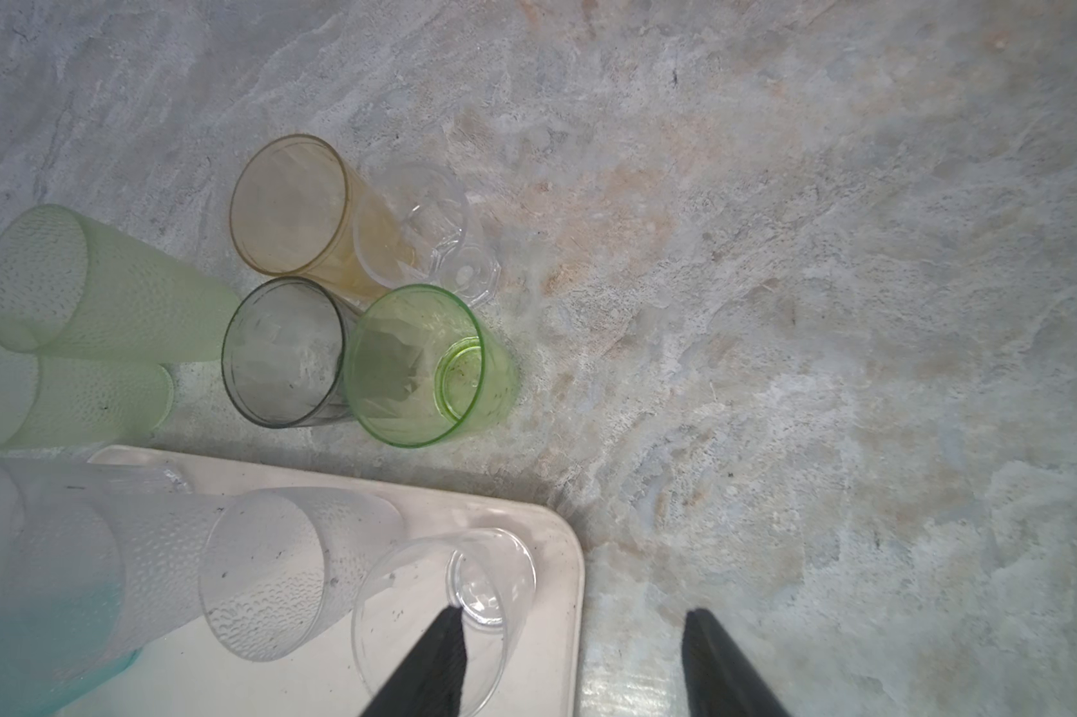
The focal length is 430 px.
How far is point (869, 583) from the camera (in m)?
0.228
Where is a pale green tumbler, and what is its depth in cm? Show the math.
Pixel: (89, 296)
Edges: (106, 359), (117, 231)
Span in pixels = √((117 − 106)² + (359 − 231)²) = 128 px
True span ≈ 6.9 cm
Distance from the camera = focal length × true span ÷ span in pixels = 430 × 6.9 ÷ 128 = 23.2 cm
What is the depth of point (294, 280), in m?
0.226
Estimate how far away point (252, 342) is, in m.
0.242
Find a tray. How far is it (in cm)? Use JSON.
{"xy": [201, 712], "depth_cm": 29.4}
